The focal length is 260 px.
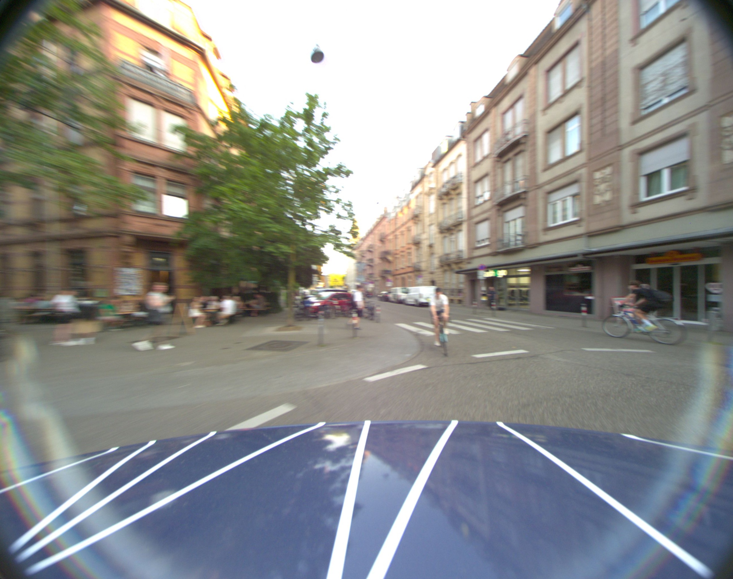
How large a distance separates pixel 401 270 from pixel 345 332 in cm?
3216

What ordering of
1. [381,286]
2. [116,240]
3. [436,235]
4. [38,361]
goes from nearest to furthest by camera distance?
[38,361] → [116,240] → [436,235] → [381,286]

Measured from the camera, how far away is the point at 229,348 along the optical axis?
7.61 m

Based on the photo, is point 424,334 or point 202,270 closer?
point 424,334

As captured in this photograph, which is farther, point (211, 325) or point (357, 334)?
point (211, 325)

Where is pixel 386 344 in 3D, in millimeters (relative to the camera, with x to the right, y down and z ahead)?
(585, 1658, 8223)

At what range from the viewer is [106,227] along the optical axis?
12.7m

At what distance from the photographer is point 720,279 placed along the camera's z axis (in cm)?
841

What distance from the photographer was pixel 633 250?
9.82m

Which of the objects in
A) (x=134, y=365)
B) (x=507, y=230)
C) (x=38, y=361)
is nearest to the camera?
(x=134, y=365)

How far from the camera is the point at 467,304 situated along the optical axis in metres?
22.9

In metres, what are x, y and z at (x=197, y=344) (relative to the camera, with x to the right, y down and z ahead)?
(-5.39, 1.64, 8.13)

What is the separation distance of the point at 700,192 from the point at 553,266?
5.94 m

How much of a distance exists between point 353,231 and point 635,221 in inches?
470

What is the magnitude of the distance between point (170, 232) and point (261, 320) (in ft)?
21.2

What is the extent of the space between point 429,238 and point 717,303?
23686 millimetres

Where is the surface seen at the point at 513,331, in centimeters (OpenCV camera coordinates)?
(583, 156, 1035)

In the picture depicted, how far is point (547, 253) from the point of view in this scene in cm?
1495

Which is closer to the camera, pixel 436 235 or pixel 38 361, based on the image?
pixel 38 361

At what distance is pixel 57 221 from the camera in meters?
13.3

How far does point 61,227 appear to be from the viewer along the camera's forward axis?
13.4m

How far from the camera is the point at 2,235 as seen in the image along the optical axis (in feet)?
47.4

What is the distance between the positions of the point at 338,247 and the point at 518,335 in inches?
291
